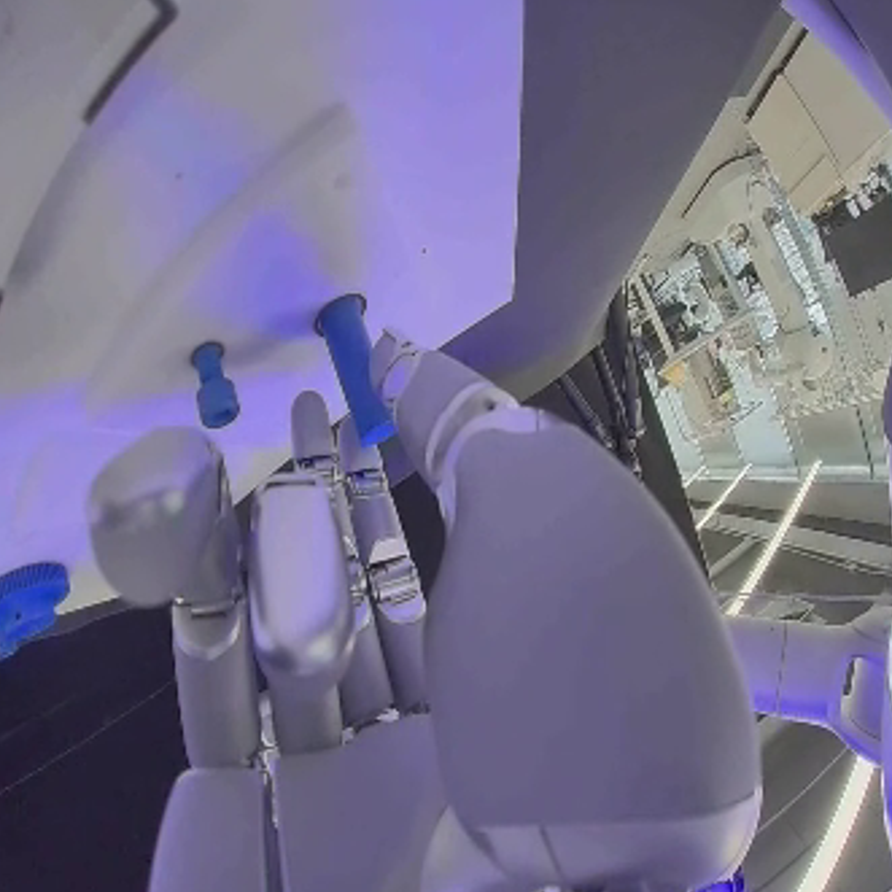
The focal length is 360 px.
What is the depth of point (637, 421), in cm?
61.8
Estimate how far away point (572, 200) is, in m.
0.154
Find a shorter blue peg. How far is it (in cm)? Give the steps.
Location: (214, 384)
Edge pixels: (208, 342), (222, 427)
Span in the image = √((222 - 208)² + (427 - 342)²) = 86 px
Physical span ≈ 2.3 cm
Depth = focal length × physical span / span in the image = 360 × 2.3 / 86 = 9.6 cm
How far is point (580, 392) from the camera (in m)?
0.664
